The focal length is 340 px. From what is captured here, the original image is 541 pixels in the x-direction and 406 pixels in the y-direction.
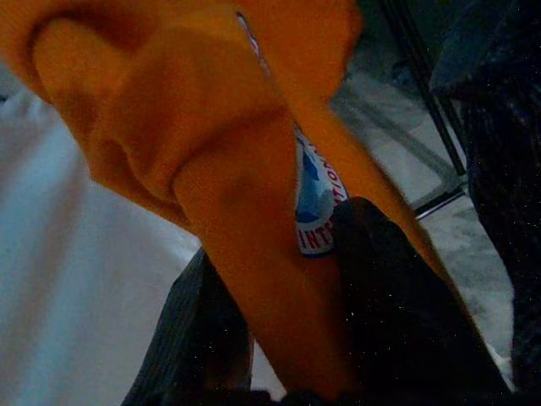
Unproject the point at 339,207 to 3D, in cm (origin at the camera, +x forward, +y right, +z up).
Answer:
(8.7, 1.8, -0.2)

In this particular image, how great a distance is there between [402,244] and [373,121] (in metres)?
0.95

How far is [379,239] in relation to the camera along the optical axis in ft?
0.23

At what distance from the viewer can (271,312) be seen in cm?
6.5

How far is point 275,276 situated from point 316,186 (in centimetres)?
2.9

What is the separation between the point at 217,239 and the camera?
66mm

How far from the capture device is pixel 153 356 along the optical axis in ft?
0.19

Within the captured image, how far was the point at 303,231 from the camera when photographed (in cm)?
7.8

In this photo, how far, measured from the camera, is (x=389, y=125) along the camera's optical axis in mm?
919

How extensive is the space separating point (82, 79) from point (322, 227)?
0.199 ft

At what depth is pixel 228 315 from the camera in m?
0.06

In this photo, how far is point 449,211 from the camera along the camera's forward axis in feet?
2.40

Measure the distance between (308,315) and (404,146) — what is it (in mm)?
876

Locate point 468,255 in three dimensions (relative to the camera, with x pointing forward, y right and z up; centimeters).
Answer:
(67.5, 39.2, -11.2)

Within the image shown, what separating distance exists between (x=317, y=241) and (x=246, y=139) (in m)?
0.03

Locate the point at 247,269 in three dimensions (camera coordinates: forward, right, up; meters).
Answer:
(0.066, -0.004, -0.014)

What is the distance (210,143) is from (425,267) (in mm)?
49

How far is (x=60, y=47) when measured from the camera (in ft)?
0.23
